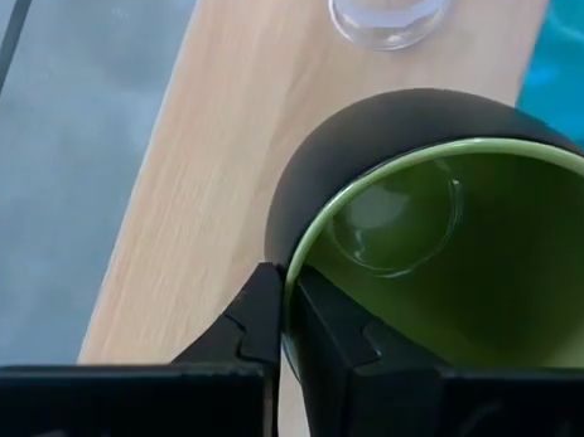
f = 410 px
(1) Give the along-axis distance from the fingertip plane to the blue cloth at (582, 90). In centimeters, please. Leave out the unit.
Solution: 23
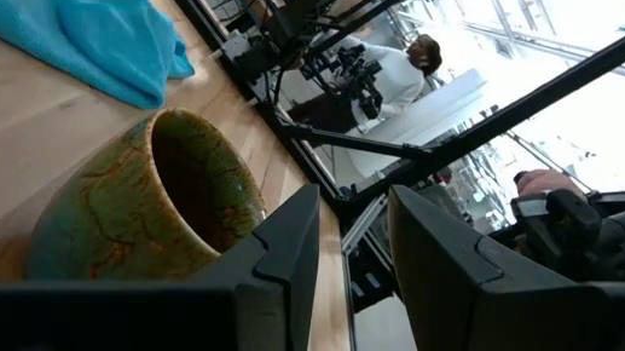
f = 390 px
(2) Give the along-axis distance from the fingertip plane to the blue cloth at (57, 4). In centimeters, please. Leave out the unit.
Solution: 27
